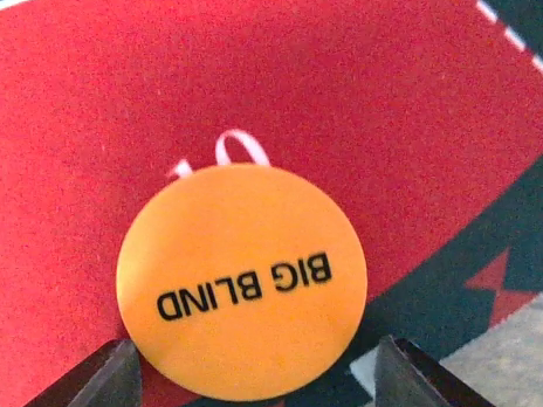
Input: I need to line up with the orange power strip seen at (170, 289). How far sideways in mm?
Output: I can't see the orange power strip here.
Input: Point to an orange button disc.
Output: (242, 278)
